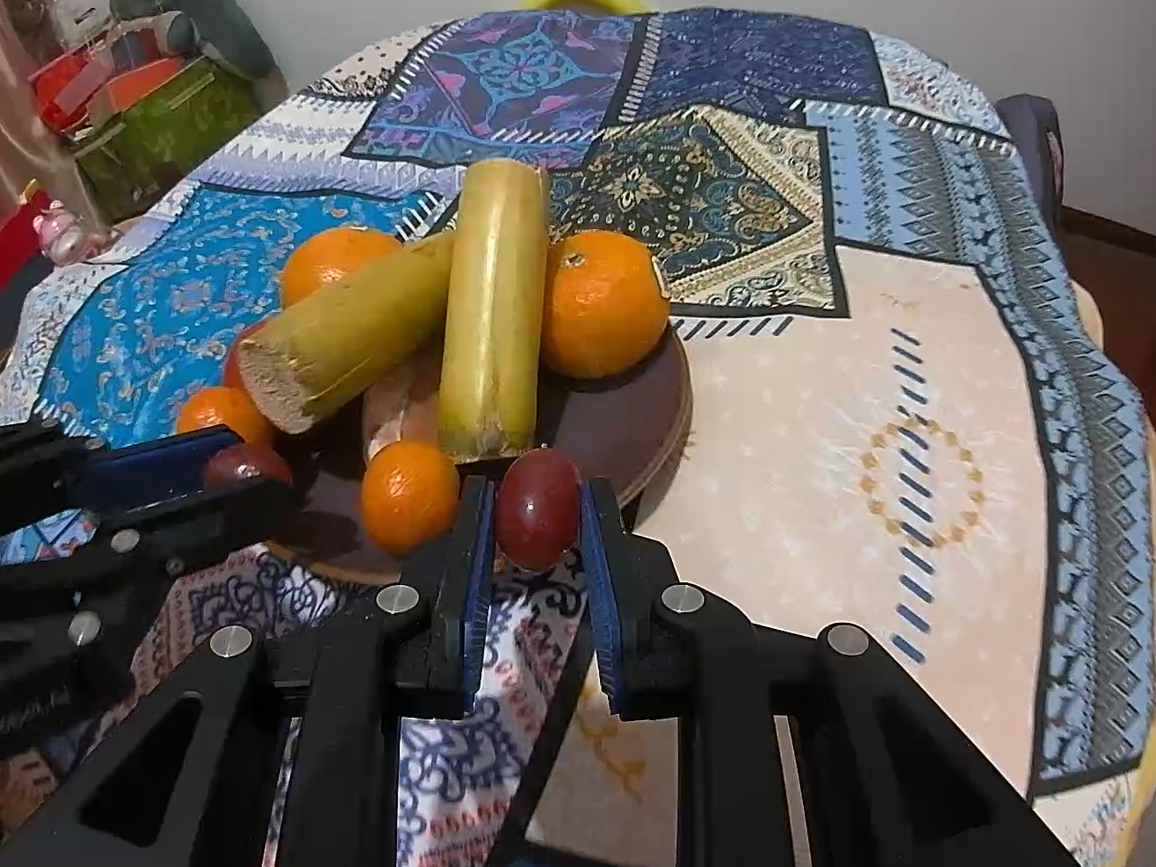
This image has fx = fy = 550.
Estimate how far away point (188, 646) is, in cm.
16.1
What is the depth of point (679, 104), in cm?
34.0
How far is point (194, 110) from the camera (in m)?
1.149
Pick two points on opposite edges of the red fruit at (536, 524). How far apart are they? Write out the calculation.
True size ≈ 2.8 cm
Opposite edges: (535, 570), (538, 449)
Size in pixels = √((538 - 535)² + (570 - 449)²) = 121 px
